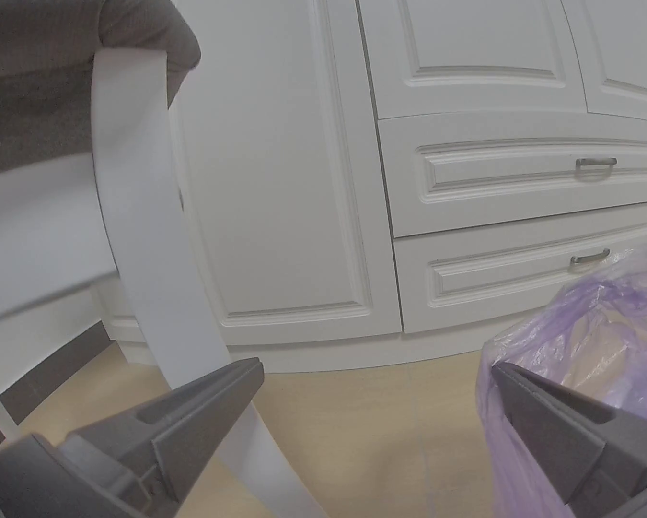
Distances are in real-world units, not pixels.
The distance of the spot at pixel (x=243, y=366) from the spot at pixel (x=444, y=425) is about 368mm.
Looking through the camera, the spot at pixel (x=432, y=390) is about 378mm away.
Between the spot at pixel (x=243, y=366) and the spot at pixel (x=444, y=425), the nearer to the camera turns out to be the spot at pixel (x=243, y=366).
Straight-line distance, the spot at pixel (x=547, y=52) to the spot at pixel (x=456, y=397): 622mm.
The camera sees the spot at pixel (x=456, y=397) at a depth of 346mm.
